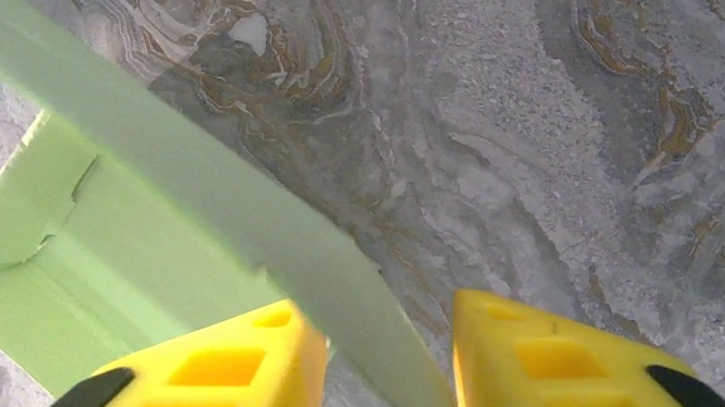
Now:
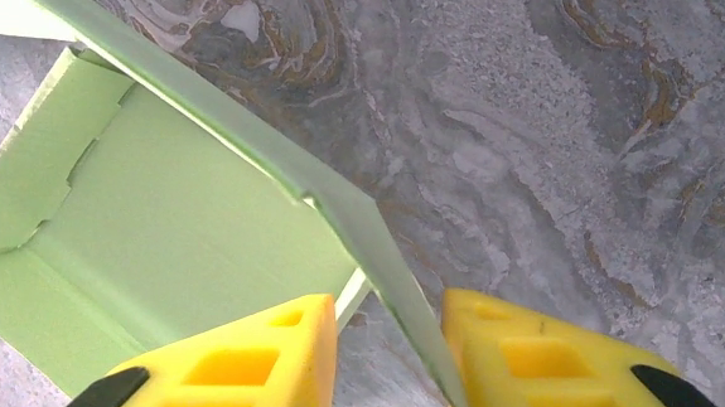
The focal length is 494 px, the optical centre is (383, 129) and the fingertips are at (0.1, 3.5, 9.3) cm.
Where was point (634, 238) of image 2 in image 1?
[641, 274]
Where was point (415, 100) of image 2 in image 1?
[421, 121]
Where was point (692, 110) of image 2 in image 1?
[710, 143]
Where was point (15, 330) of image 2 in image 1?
[15, 339]
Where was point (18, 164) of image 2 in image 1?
[21, 182]
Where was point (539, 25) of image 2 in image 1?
[552, 48]
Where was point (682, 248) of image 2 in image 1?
[691, 288]
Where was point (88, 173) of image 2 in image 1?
[93, 187]
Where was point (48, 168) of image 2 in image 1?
[52, 184]
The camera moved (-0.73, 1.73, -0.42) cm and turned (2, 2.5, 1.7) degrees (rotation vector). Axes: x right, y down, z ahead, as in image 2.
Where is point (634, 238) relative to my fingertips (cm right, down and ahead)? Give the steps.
In image 1: (641, 274)
Lens distortion: small
Without the rotation = (641, 274) rotated by (-2, -2.5, -1.7) degrees = (621, 282)
Shift in y = 282 - 238 = 44 px
Pixels from centre = 282 - 129 = 153 px
Depth = (focal length · move down - pixels from centre · move ahead) / shift = (494 · 1.73 - 153 · (-0.42)) / 44 = (854.62 - (-64.26)) / 44 = 918.88 / 44 = 20.9 cm
Right of the camera = (x - centre x) · depth / focal length = (634 - 383) · 20.9 / 494 = 10.6 cm
Down from the camera = (y - centre y) · depth / focal length = (238 - 129) · 20.9 / 494 = 4.6 cm
From the fingertips = (right, down, depth) - fingertips = (10.6, 4.6, 20.9) - (0.1, 3.5, 9.3) = (10.5, 1.1, 11.6) cm
Between the fingers? no
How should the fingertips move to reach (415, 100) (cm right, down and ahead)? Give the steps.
In image 1: (421, 121)
Lens distortion: small
Without the rotation = (421, 121) rotated by (-2, -2.5, -1.7) degrees = (399, 137)
Shift in y = 137 - 100 = 37 px
Pixels from centre = 137 - 129 = 8 px
Depth = (focal length · move down - pixels from centre · move ahead) / shift = (494 · 1.73 - 8 · (-0.42)) / 37 = (854.62 - (-3.36)) / 37 = 857.98 / 37 = 23.2 cm
Right of the camera = (x - centre x) · depth / focal length = (415 - 383) · 23.2 / 494 = 1.5 cm
Down from the camera = (y - centre y) · depth / focal length = (100 - 129) · 23.2 / 494 = -1.4 cm
From the fingertips = (right, down, depth) - fingertips = (1.5, -1.4, 23.2) - (0.1, 3.5, 9.3) = (1.4, -4.9, 13.9) cm
Between the fingers? no
